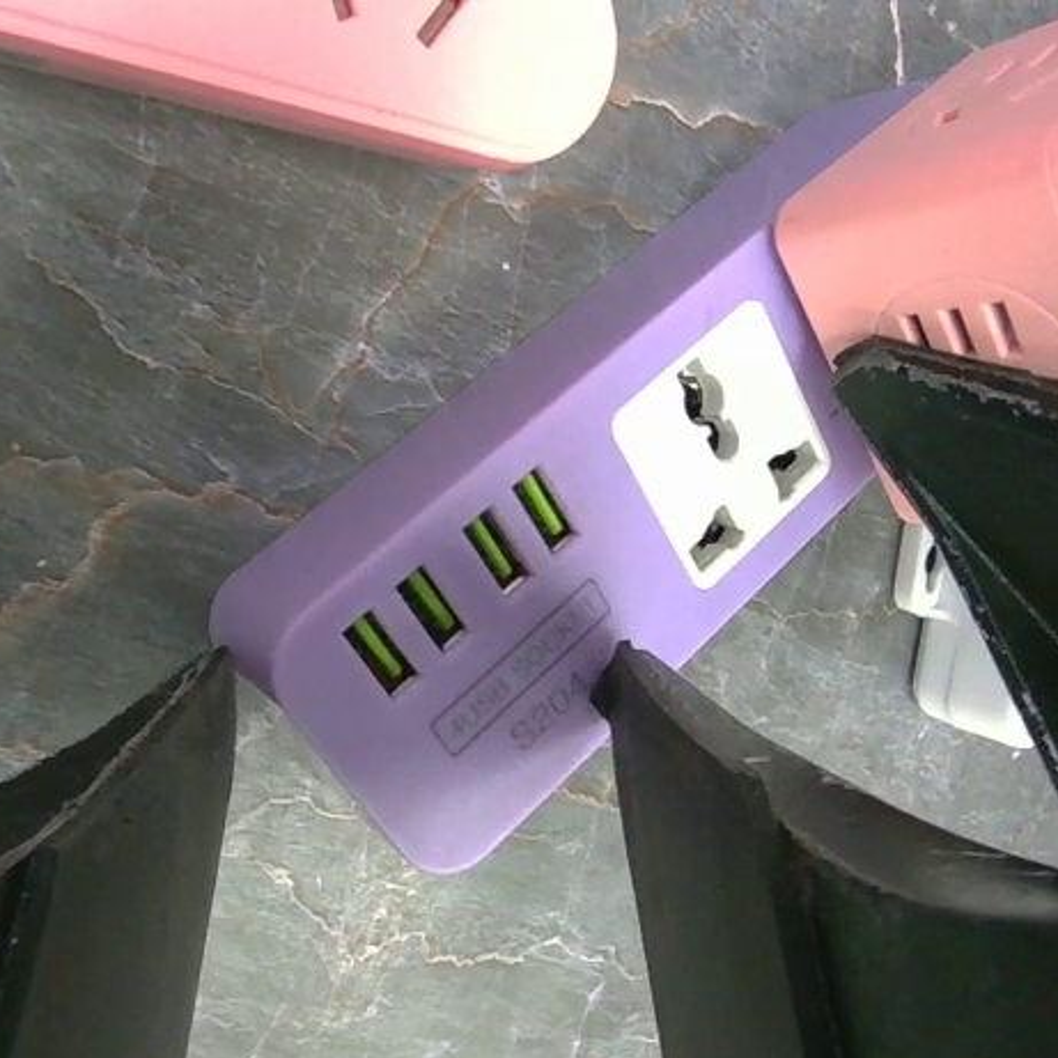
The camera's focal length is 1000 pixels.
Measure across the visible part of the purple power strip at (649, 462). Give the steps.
Physical size: about 5.4 cm
Edge pixels: (537, 334), (758, 586)
Size in the image = sqrt((758 - 537)^2 + (586 - 334)^2) = 335 px
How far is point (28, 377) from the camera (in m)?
0.135
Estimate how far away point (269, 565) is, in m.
0.140
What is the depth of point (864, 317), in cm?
14.6
